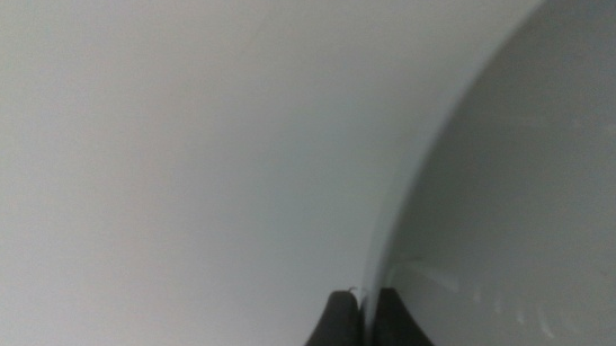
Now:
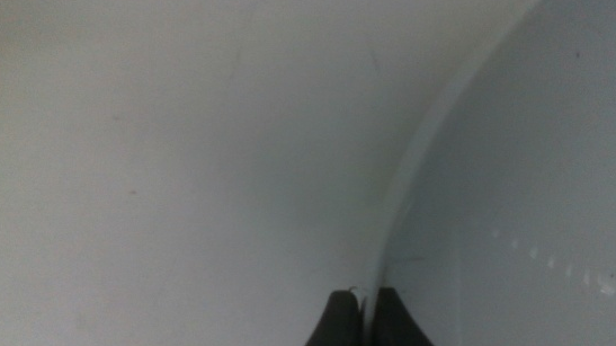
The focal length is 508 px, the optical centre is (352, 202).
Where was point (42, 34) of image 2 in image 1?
out of view
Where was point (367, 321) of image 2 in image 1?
on the gripper
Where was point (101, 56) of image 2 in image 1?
out of view
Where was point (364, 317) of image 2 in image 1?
on the gripper
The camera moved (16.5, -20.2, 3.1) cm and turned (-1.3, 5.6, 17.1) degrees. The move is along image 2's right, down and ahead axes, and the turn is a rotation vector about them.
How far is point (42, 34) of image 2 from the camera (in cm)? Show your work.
In image 1: out of view, so can't triangulate
Depth by eye ~ 11.9 cm
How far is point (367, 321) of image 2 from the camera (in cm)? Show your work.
In image 1: it moves with the camera, so can't triangulate
Depth by eye ~ 11.3 cm
